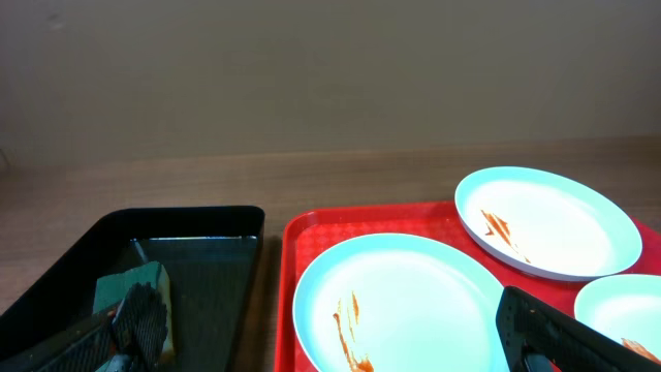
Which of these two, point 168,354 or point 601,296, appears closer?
point 168,354

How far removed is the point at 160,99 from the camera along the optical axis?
55.5 cm

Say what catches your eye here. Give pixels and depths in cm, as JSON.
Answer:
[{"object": "plain beige wall", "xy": [311, 72], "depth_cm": 55.3}]

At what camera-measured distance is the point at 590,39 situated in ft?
1.850

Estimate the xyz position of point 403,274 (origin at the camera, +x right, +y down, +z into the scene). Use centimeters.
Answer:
(7.2, 8.8, 33.7)

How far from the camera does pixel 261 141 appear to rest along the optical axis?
1.985ft

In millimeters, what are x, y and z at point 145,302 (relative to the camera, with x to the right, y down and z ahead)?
(-48, 30, 86)

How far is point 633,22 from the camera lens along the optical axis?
55.6 centimetres

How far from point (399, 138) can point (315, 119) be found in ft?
0.525

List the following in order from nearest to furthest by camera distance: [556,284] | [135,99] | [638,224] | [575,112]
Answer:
[556,284]
[638,224]
[135,99]
[575,112]

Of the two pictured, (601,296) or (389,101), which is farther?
(389,101)

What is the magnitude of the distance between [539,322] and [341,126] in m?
0.547

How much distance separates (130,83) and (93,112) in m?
0.087

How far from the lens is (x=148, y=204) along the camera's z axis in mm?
474

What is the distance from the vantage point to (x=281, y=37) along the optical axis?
52.3cm

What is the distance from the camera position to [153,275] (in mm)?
299

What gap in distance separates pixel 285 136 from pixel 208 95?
0.479 feet

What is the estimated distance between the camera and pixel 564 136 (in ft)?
2.140
